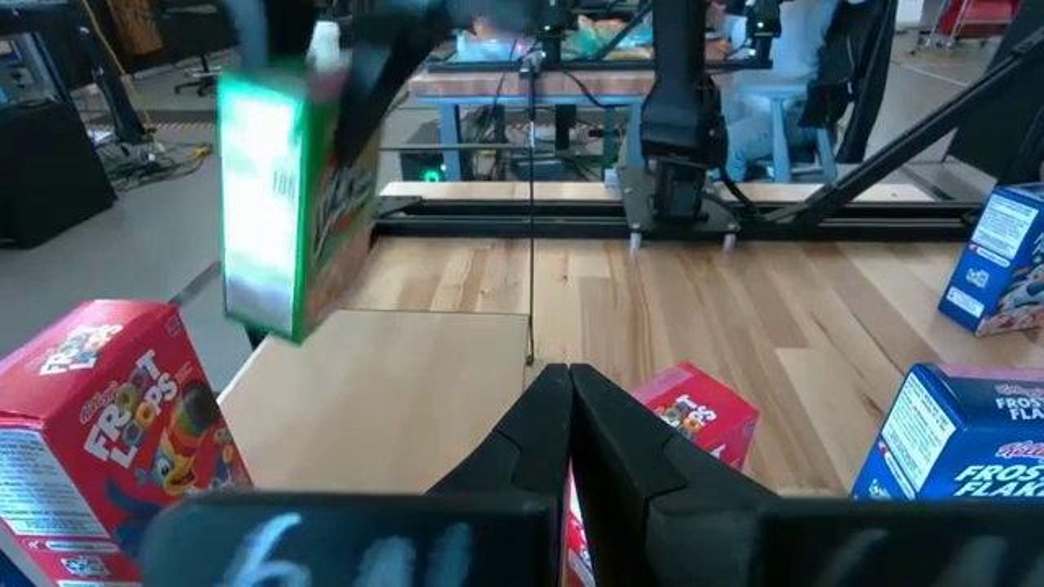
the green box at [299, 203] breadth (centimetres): 7.9
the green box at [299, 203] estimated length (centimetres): 12.5
